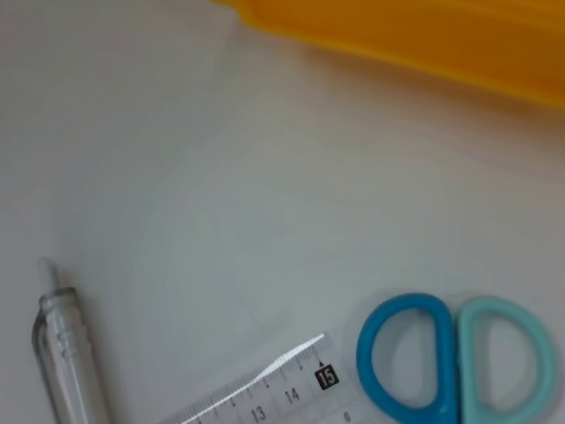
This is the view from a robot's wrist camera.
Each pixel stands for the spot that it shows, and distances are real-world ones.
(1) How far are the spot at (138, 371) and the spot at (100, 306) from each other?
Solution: Around 2.2 cm.
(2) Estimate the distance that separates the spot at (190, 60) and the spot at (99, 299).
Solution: My estimate is 8.1 cm.
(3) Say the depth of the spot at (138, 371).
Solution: Maybe 20.4 cm.
